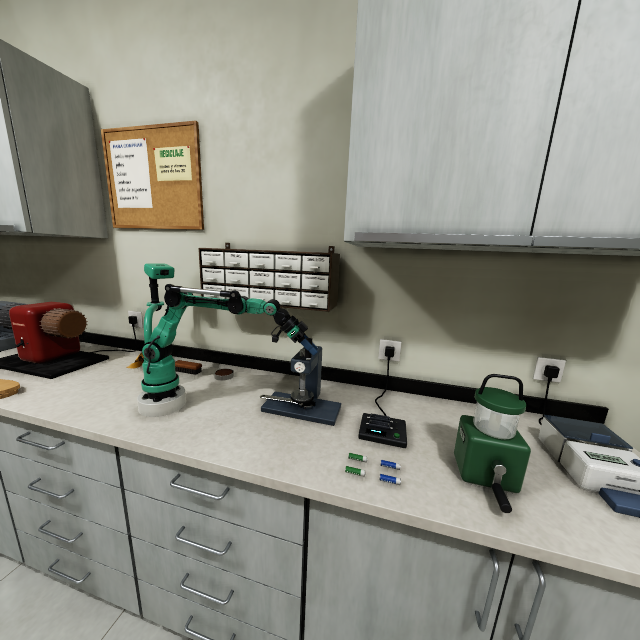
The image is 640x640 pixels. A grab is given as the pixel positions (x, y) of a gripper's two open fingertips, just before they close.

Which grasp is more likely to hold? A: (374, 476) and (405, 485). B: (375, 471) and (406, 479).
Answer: A

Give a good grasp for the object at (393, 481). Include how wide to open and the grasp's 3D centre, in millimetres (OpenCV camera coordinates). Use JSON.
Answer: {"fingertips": [[372, 477], [408, 485]], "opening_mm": 85, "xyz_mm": [170, 392, 661]}

